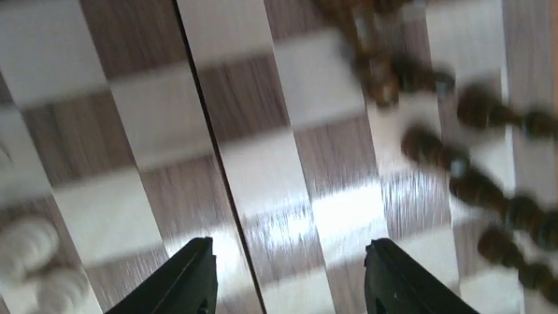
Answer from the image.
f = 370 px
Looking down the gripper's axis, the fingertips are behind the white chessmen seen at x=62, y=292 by 2.1 cm.
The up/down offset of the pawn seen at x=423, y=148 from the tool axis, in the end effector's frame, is 0.8 cm up.
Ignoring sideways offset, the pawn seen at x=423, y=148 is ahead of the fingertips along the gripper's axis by 4.9 cm.
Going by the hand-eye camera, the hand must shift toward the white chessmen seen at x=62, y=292 down.
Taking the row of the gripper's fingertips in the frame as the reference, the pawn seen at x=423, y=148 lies above it.
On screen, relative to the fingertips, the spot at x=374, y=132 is higher.
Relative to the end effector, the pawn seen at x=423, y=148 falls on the right.
